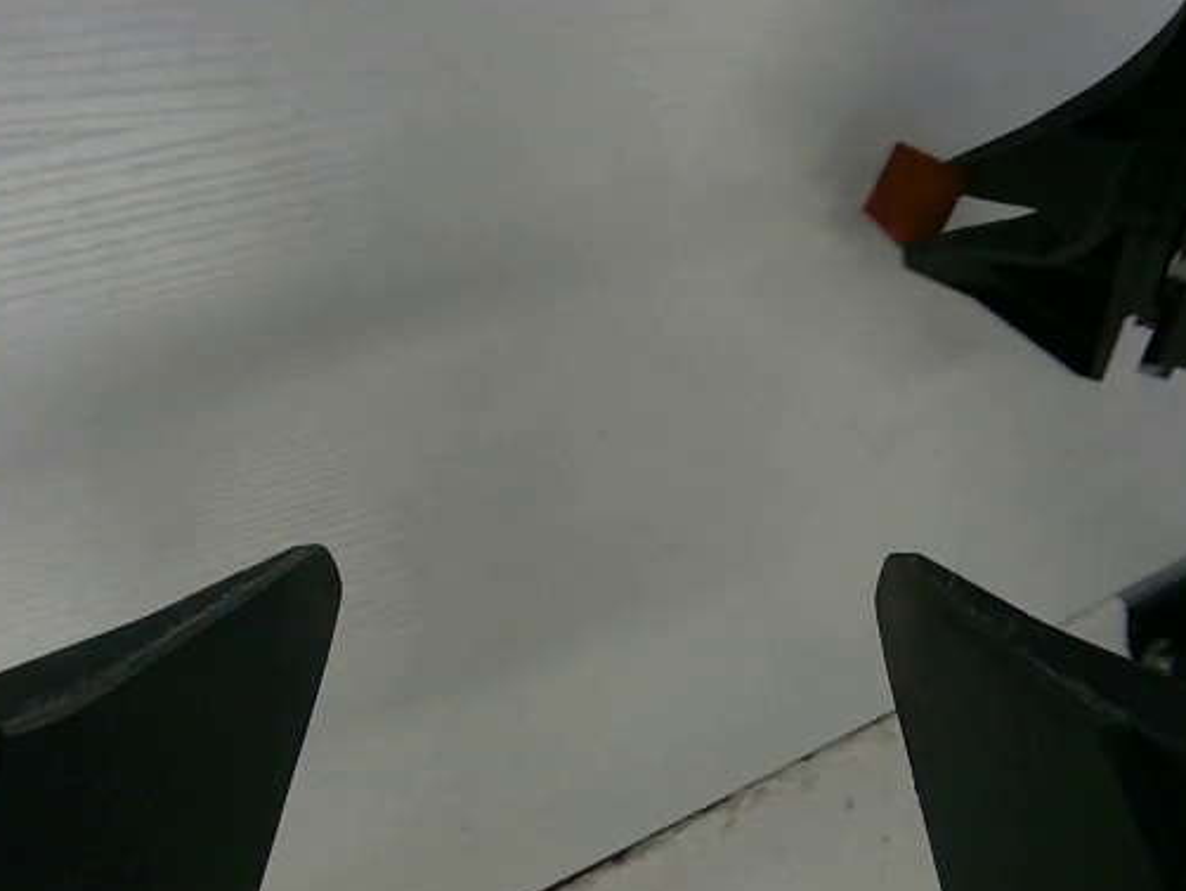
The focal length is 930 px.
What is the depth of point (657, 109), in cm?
32.7
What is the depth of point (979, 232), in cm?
29.7
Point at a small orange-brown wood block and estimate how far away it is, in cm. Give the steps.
Position in the image: (915, 194)
Endpoints: (893, 239), (934, 159)
Span in pixels = sqrt((934 - 893)^2 + (239 - 159)^2) = 90 px
Real span: about 3.2 cm
Distance from the camera = focal length * real span / span in pixels = 930 * 3.2 / 90 = 33.1 cm
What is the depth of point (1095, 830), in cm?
8.0
